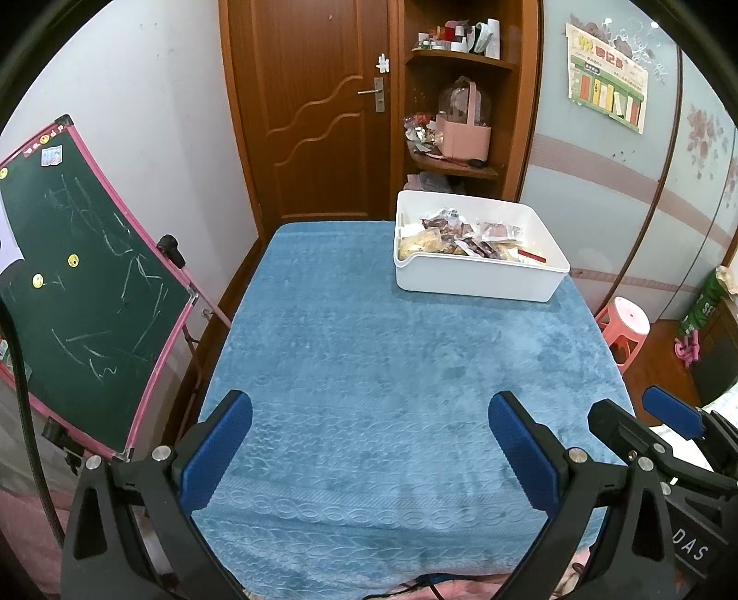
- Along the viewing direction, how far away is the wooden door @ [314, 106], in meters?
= 1.149
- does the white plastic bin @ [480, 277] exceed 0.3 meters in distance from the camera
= Yes
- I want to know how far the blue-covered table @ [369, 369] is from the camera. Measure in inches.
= 15.0
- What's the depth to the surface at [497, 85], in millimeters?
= 651
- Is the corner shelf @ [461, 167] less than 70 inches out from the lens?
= Yes
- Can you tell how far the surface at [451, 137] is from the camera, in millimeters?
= 837
